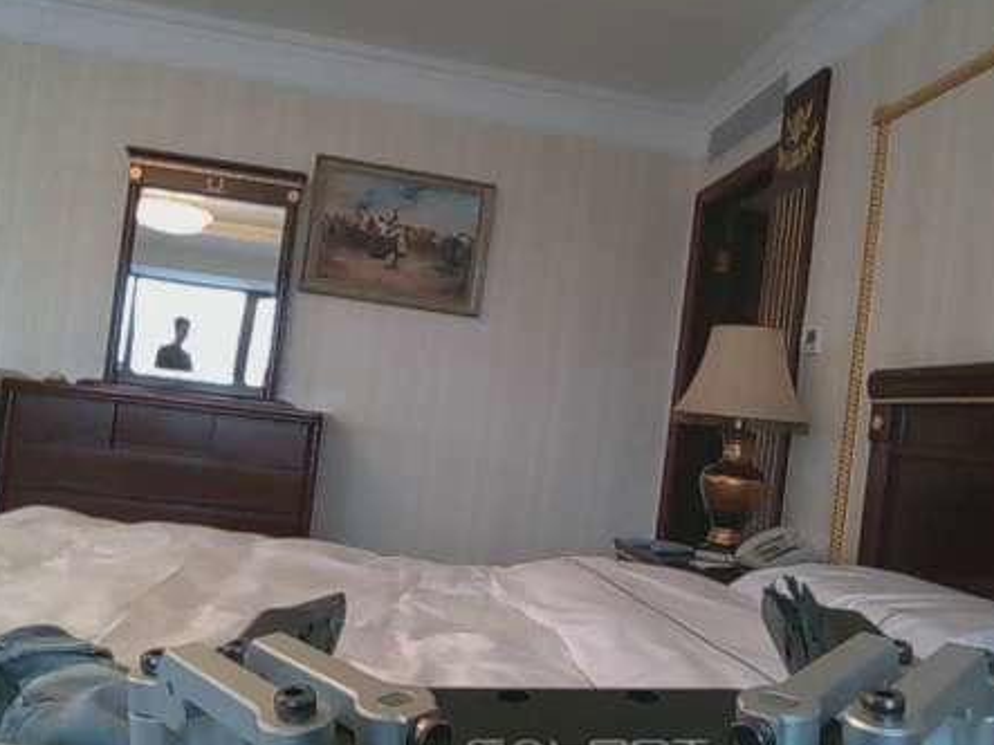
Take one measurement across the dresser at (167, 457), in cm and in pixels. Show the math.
True span ≈ 113.4 cm
Opposite edges: (2, 443), (315, 471)
Span in pixels = sqrt((315 - 2)^2 + (471 - 443)^2) = 314 px
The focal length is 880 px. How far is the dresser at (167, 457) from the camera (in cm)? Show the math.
Distance from the camera = focal length * true span / span in pixels = 880 * 113.4 / 314 = 317.8 cm
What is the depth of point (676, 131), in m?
4.156
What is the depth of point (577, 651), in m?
1.210
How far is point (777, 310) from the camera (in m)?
3.164
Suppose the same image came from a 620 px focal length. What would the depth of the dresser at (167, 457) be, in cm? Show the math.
Distance from the camera = focal length * true span / span in pixels = 620 * 113.4 / 314 = 223.9 cm
